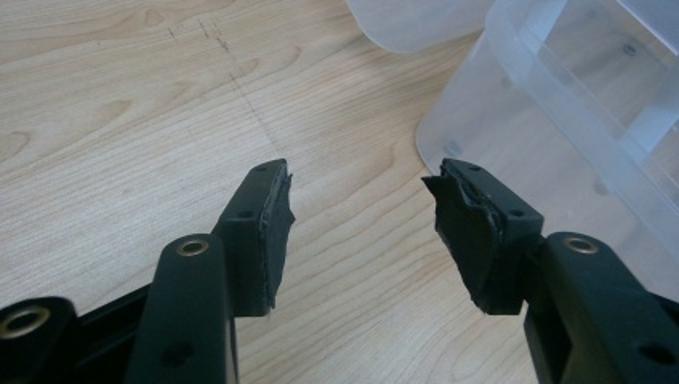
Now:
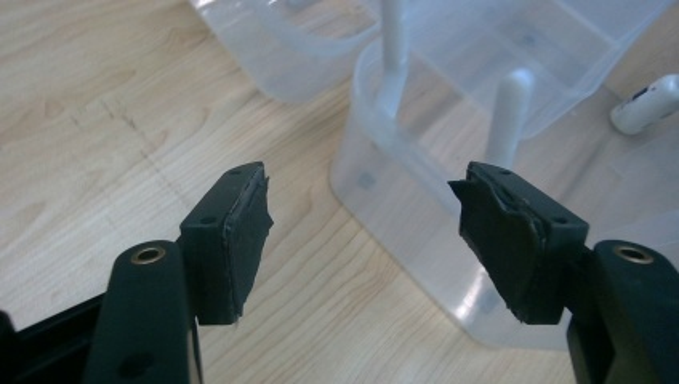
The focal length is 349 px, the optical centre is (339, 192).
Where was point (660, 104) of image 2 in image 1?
out of view
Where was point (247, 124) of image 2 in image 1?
[337, 69]
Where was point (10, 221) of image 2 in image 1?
[96, 112]
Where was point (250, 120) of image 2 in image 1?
[341, 67]
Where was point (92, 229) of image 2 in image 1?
[171, 136]
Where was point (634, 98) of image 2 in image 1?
out of view
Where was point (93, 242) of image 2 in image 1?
[171, 149]
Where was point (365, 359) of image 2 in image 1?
[434, 330]
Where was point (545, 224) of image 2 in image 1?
on the gripper
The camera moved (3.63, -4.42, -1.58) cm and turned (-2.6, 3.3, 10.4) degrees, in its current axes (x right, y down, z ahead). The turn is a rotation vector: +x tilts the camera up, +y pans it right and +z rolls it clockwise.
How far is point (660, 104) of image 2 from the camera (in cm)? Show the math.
Same point in image 1: out of view, so can't triangulate
Depth by eye ≈ 29.1 cm
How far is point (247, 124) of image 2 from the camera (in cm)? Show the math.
Same point in image 1: (337, 69)
Lens distortion: small
Without the rotation = (337, 69) rotated by (2.6, -3.3, -10.4) degrees = (293, 55)
Parallax in y = 55 - 124 = -69 px
Pixels from centre = 55 - 192 = -137 px
Depth = (focal length · move down - pixels from centre · move ahead) / parallax = (349 · (-4.42) - (-137) · (-1.58)) / (-69) = (-1542.58 - 216.46) / (-69) = -1759.04 / (-69) = 25.5 cm
